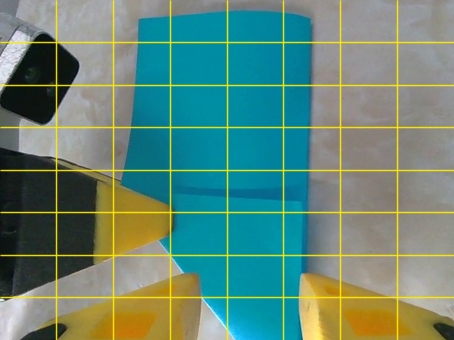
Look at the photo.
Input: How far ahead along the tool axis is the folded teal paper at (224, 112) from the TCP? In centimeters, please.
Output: 11.6
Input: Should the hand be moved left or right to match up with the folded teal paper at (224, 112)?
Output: left
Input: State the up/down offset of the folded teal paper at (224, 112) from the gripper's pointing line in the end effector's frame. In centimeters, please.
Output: up by 1.7
